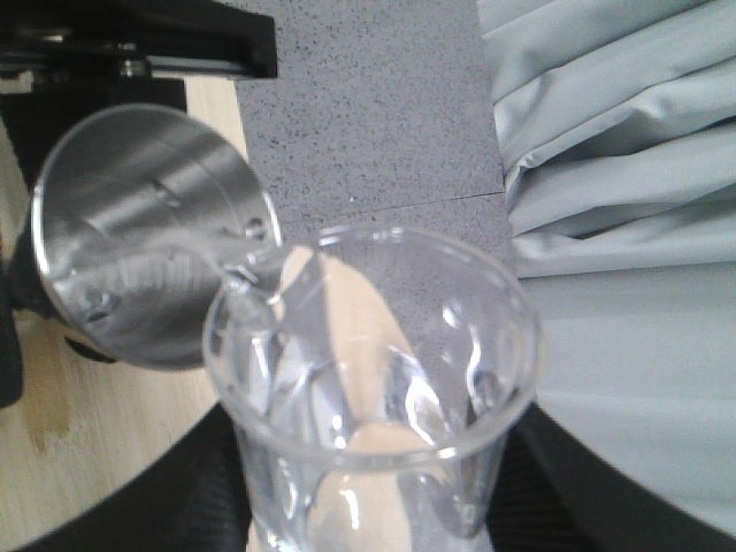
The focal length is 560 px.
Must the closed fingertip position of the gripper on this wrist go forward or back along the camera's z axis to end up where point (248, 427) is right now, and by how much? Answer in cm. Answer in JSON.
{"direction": "back", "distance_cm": 2.2}

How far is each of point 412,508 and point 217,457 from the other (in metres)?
0.04

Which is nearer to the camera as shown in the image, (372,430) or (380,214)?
(372,430)

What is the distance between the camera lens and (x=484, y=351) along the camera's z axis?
15.7 centimetres

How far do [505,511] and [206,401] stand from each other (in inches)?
7.02

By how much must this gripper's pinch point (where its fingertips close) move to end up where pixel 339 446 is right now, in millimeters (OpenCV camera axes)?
(-8, 8, 4)

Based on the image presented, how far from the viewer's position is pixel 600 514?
0.07 meters

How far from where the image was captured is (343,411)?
0.12 m

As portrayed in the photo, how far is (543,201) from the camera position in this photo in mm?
517

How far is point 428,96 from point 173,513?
0.42 metres

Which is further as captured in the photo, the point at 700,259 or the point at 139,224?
the point at 700,259

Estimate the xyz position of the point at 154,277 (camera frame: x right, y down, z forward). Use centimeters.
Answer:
(-4.2, 0.3, 10.8)

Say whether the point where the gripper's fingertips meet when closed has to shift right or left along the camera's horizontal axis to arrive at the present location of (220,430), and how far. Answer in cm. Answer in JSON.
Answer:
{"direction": "left", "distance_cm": 2.5}

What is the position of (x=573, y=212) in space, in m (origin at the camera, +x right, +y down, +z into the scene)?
(0.176, -0.045, 0.494)

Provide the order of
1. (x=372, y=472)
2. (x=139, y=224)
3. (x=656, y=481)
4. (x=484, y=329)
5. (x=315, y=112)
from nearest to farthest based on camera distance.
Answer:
(x=372, y=472) < (x=139, y=224) < (x=484, y=329) < (x=315, y=112) < (x=656, y=481)

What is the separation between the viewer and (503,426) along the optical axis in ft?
0.31

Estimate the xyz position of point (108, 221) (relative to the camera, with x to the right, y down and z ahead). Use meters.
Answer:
(-0.047, -0.008, 0.102)

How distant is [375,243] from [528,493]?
0.402 feet

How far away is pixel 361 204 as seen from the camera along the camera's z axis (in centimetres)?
37.1

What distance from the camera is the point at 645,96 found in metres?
0.43

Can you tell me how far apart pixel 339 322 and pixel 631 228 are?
43.4 cm

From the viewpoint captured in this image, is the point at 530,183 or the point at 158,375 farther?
the point at 530,183

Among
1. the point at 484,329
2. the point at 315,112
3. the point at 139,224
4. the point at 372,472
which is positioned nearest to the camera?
the point at 372,472

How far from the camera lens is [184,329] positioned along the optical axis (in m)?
0.11

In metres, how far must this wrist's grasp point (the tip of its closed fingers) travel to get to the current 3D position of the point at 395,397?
0.006

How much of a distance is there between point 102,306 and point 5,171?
128mm

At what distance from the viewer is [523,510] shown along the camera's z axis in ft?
0.28
